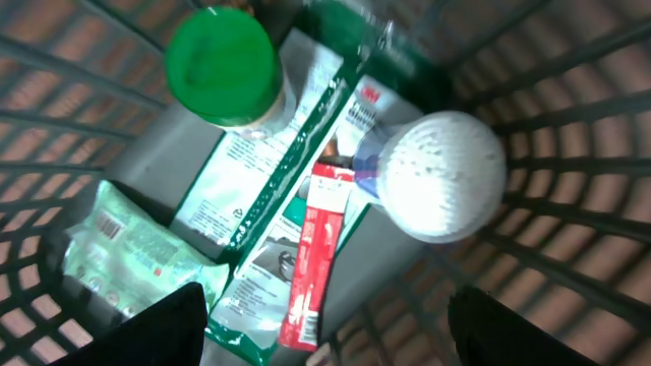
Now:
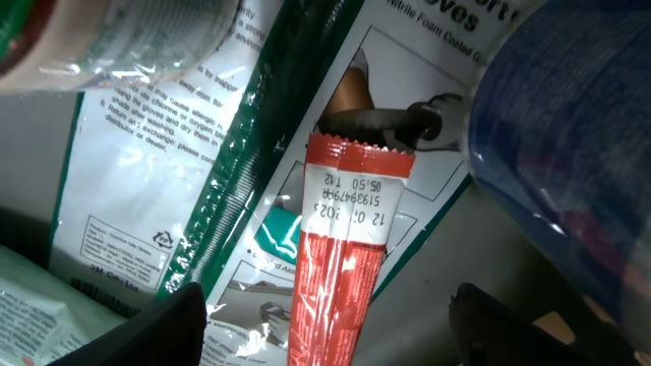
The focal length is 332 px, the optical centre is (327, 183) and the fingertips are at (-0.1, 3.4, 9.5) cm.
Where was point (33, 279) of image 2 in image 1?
[166, 230]
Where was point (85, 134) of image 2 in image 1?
[215, 160]
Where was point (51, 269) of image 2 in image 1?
[171, 230]
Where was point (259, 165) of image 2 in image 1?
[291, 176]
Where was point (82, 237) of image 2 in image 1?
[195, 211]
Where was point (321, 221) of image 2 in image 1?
[316, 200]
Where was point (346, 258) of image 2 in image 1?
[326, 219]
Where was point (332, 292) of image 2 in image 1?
[318, 238]
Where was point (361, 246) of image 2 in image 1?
[333, 213]
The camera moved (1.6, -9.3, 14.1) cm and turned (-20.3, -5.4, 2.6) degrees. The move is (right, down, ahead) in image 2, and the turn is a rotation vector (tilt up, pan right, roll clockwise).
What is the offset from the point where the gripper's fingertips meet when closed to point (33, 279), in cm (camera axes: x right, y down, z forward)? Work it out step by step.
In image 1: (166, 230)
Lens distortion: small
With the camera's turn undone = (166, 230) rotated by (20.3, 5.4, -2.6) degrees = (202, 118)
Disparity in x = 202 - 33 = 169 px
Pixels from centre = 202 - 327 = -125 px
Depth = (focal length × move right - pixels from centre × move ahead) / disparity = (332 × 1.6 - (-125) × 14.1) / 169 = (531.2 - (-1762.5)) / 169 = 2293.7 / 169 = 13.6 cm
Right of the camera ≈ -12.3 cm
Down from the camera ≈ 4.0 cm
Offset = (right, down, depth) - fingertips = (-12.3, 4.0, 13.6) - (-0.1, 3.4, 9.5) = (-12.2, 0.6, 4.1) cm
Between the fingers? no
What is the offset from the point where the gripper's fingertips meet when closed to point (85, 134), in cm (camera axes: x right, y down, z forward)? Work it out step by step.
In image 1: (215, 160)
Lens distortion: small
With the camera's turn undone = (215, 160) rotated by (20.3, 5.4, -2.6) degrees = (237, 41)
Disparity in x = 237 - 85 = 152 px
Pixels from centre = 237 - 327 = -90 px
Depth = (focal length × move right - pixels from centre × move ahead) / disparity = (332 × 1.6 - (-90) × 14.1) / 152 = (531.2 - (-1269)) / 152 = 1800.2 / 152 = 11.8 cm
Right of the camera = (x - centre x) × depth / focal length = (85 - 327) × 11.8 / 332 = -8.6 cm
Down from the camera = (y - centre y) × depth / focal length = (134 - 183) × 11.8 / 332 = -1.7 cm
Offset = (right, down, depth) - fingertips = (-8.6, -1.7, 11.8) - (-0.1, 3.4, 9.5) = (-8.5, -5.1, 2.3) cm
Between the fingers? no
